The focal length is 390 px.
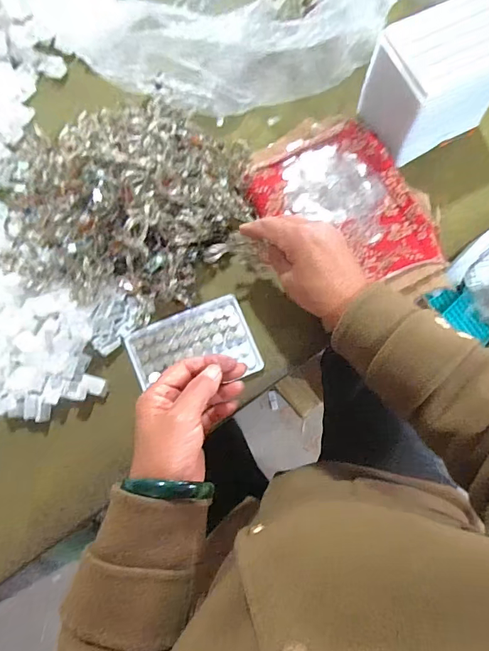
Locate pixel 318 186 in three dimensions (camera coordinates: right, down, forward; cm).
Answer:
(9.0, -15.6, 46.8)

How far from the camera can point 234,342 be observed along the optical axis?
44.2 centimetres

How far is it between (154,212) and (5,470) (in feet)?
0.99

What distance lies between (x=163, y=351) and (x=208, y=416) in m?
0.10

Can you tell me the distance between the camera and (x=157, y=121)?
464 millimetres

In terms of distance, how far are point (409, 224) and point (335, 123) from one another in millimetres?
151

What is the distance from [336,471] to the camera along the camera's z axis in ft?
1.52

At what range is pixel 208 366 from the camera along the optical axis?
1.111 feet

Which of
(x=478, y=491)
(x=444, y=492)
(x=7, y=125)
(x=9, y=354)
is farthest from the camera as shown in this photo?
(x=7, y=125)

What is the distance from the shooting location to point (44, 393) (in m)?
0.43

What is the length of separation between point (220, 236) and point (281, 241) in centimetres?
12.9

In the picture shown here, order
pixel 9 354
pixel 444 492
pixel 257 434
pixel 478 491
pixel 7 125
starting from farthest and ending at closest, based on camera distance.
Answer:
1. pixel 257 434
2. pixel 7 125
3. pixel 9 354
4. pixel 444 492
5. pixel 478 491

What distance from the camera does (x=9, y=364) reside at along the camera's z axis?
426mm

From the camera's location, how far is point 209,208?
0.46 metres

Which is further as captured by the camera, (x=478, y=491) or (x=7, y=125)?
(x=7, y=125)

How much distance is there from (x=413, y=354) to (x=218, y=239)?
0.26m

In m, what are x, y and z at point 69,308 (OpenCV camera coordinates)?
(-0.169, -0.012, 0.423)

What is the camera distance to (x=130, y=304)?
0.46 metres

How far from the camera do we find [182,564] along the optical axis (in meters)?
0.29

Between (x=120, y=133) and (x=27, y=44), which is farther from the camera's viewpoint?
(x=27, y=44)

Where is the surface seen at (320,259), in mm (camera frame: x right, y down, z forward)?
(67, -53, 336)

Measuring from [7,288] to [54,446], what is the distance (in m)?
0.17

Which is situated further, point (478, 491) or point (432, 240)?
point (432, 240)
